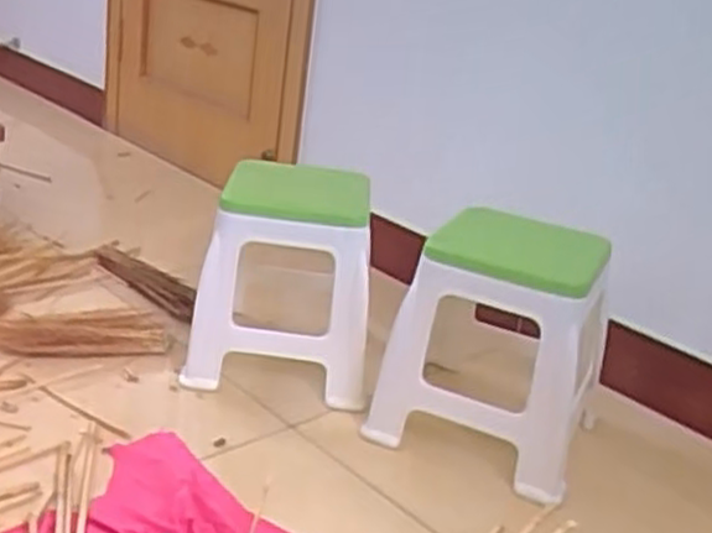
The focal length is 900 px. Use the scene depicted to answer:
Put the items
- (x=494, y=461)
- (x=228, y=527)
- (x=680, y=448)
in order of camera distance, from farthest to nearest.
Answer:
(x=680, y=448) → (x=494, y=461) → (x=228, y=527)

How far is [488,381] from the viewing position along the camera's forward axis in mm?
1573

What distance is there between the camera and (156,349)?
4.950 feet

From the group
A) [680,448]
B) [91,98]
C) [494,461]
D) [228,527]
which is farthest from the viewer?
[91,98]

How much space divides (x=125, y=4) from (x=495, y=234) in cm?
169.9

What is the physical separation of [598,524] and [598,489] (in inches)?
2.86

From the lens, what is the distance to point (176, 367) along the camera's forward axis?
1.50m

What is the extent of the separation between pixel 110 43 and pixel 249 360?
162.2 cm

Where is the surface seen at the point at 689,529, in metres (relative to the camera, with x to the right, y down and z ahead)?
(0.482, 0.383, 1.353)

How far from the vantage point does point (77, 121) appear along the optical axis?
272.0cm

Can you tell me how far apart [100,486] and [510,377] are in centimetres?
72.0

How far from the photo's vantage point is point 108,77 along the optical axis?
2.76 meters

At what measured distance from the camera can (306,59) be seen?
201.2cm

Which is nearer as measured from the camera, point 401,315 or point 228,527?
point 228,527

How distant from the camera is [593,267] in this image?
1.25 m

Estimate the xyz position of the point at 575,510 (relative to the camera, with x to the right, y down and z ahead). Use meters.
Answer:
(0.311, 0.348, 1.315)

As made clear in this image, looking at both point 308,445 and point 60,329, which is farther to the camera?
point 60,329

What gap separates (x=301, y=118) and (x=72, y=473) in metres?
1.22

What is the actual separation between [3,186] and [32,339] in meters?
0.92

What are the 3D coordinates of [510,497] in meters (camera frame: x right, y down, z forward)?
(0.216, 0.326, 1.288)

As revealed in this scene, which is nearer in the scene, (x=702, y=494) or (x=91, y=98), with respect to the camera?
(x=702, y=494)

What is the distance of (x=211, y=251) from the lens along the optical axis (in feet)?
4.76

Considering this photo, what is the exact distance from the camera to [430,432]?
133.8 centimetres
